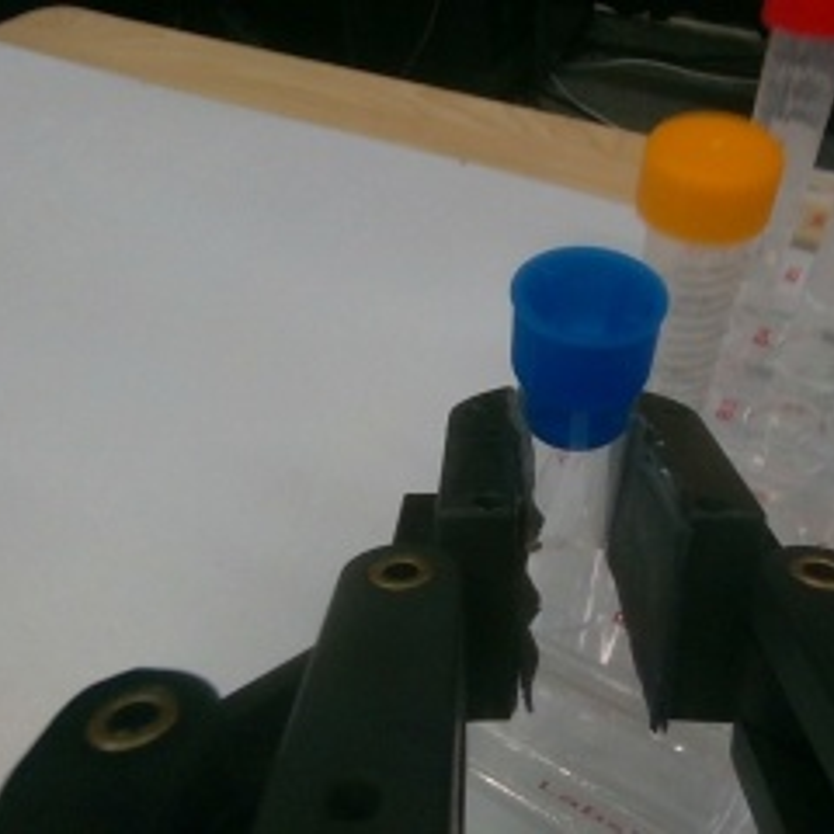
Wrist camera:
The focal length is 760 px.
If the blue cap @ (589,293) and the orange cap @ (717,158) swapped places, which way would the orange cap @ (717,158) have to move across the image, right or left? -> left
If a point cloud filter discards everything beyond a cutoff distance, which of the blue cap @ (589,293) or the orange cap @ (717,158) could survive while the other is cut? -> the blue cap
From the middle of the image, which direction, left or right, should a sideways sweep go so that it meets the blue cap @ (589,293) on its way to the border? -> right
